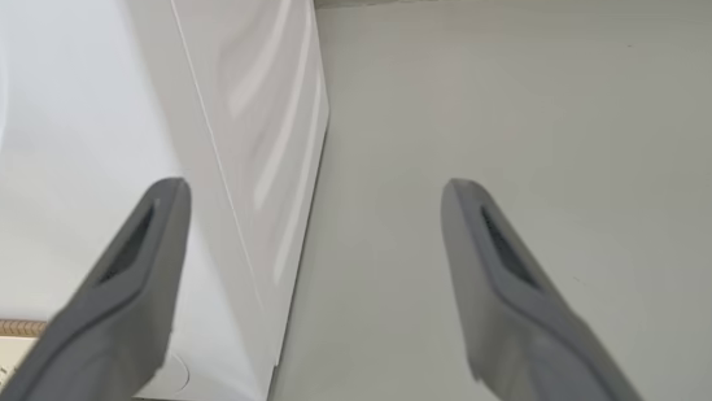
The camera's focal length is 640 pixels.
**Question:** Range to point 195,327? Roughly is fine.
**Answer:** Approx. 47 centimetres.

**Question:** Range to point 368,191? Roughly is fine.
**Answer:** Approx. 74 centimetres.

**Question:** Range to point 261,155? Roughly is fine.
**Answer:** Approx. 52 centimetres.

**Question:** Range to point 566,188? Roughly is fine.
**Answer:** Approx. 71 centimetres.

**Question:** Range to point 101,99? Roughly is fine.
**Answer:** Approx. 33 centimetres.

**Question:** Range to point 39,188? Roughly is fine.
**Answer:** Approx. 38 centimetres.

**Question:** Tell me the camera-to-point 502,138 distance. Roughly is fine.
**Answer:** Approx. 77 centimetres.

